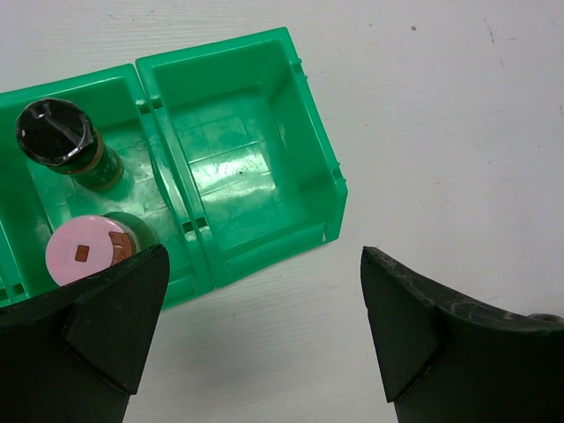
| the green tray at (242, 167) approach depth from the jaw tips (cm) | 16.4 |
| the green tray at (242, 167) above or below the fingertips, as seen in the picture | above |
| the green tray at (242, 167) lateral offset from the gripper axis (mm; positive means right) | -27 |
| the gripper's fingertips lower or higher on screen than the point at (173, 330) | higher |
